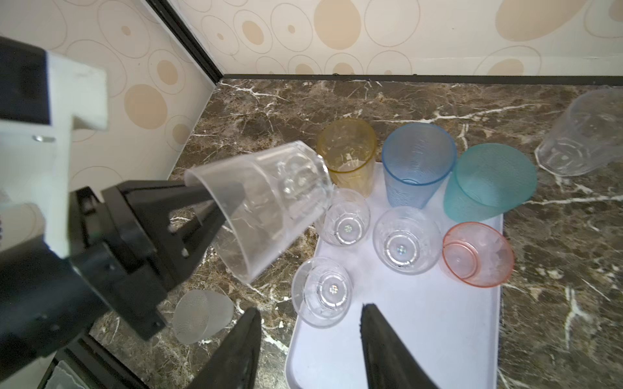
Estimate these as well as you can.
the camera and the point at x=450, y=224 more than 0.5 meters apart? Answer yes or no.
No.

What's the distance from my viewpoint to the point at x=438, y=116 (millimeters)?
428

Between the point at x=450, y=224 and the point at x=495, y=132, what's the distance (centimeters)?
18.1

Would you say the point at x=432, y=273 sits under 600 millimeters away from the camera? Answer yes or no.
Yes.

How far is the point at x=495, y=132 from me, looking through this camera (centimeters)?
38.5

